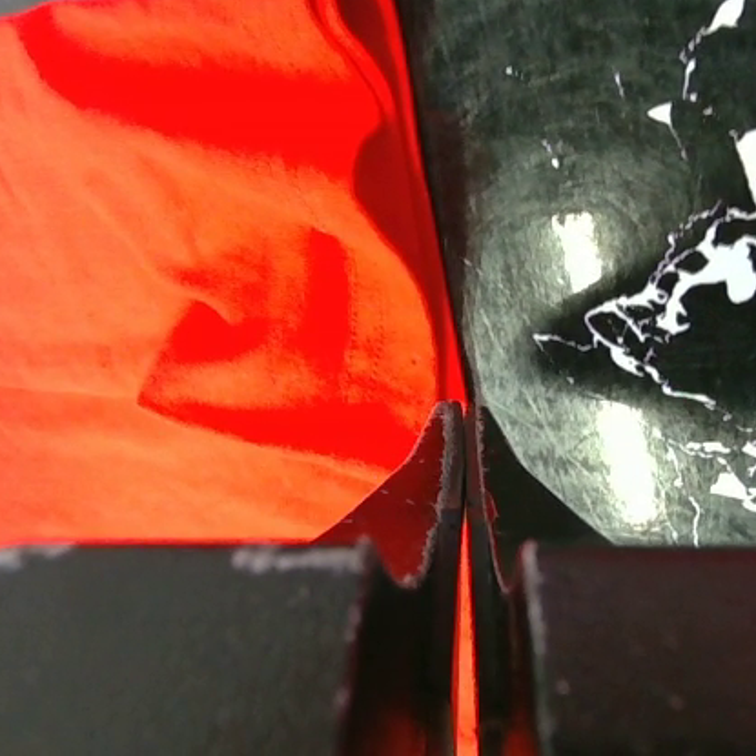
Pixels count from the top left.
What's the approach distance from the fingertips to the red cloth at (166, 317)? The red cloth at (166, 317) lies ahead of the gripper tips, along the gripper axis, by 0.056 meters.
Is the gripper more to the left than the red cloth at (166, 317) is? Yes or no? No.
